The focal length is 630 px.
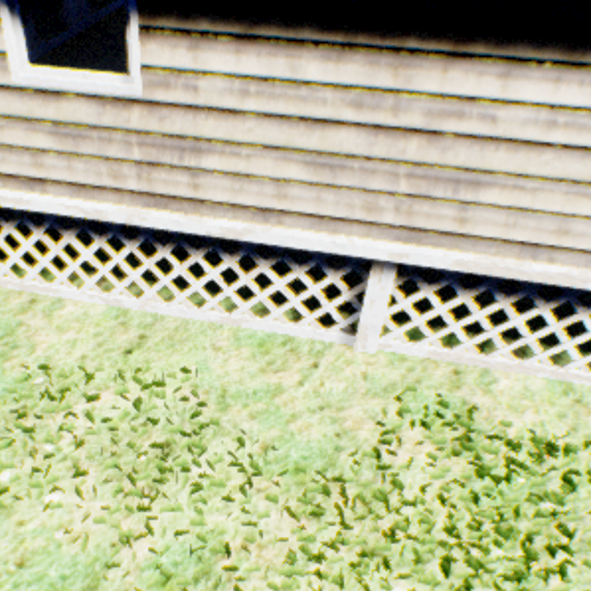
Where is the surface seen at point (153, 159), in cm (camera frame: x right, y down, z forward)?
(-115, -104, 516)

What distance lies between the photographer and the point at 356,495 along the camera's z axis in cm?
439

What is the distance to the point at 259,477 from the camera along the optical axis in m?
4.46

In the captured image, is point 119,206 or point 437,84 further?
point 119,206

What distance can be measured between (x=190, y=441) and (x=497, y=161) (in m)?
2.92

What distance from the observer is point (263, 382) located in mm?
5351

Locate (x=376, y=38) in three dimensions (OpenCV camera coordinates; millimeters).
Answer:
(470, -1583, 4546)

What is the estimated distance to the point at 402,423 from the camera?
5046mm

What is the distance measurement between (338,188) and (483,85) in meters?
1.12

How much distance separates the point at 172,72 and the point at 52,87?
0.98 metres

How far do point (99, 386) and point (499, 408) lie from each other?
3293mm

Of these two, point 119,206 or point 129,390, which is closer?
point 129,390

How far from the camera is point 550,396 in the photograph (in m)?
5.59

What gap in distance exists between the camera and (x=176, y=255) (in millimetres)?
6946

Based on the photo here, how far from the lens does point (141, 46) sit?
474 cm

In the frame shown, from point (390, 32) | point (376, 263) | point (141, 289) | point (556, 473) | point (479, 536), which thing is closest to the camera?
point (479, 536)

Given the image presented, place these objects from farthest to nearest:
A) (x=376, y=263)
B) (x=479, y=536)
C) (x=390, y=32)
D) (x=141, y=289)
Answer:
1. (x=141, y=289)
2. (x=376, y=263)
3. (x=390, y=32)
4. (x=479, y=536)

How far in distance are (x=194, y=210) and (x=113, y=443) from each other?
6.64 feet

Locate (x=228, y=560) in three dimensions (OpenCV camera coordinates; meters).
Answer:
(-0.43, 1.71, 3.84)

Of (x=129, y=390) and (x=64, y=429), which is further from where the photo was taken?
(x=129, y=390)

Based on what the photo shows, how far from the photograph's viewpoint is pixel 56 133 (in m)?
5.16

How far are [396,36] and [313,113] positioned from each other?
69cm

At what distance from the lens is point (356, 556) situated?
399 cm
